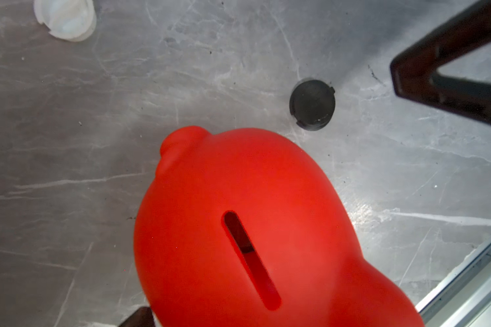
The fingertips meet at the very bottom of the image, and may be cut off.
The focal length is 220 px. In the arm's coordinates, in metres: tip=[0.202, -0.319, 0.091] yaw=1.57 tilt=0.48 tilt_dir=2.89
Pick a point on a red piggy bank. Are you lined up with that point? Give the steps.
Red piggy bank: at (238, 200)
Going straight down, the gripper lands at: (248, 261)
Offset right in the image ≈ -0.010 m
Offset up in the image ≈ 0.049 m
Image right, in the arm's axes = (cos(yaw), sin(yaw)) = (cos(1.57), sin(1.57)) = (0.001, 1.000)
Image up, in the arm's axes = (-sin(yaw), cos(yaw)) = (-1.000, 0.001)
Move = offset right * image right + offset up * image up = -0.010 * (0.001, 1.000) + 0.049 * (-1.000, 0.001) = (-0.049, -0.010) m
Target = tip + move = (0.202, -0.319) + (-0.049, -0.010) = (0.153, -0.329) m
Distance to move = sqrt((-0.049)^2 + (-0.010)^2) = 0.050 m
Lined up (within 0.02 m)? 0.050 >= 0.02, so no
